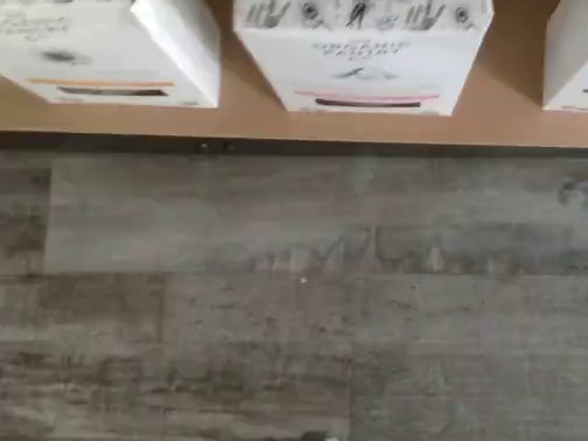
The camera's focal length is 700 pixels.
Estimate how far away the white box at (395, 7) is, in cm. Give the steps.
Physical span ≈ 12.0 cm
Opposite edges: (234, 5), (491, 9)
Span in pixels = √((491 - 234)² + (9 - 5)²) = 257 px
Depth = focal length × physical span / span in pixels = 700 × 12.0 / 257 = 32.7 cm
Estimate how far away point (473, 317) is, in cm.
55.2
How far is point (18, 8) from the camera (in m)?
0.336
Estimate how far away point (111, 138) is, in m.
0.573
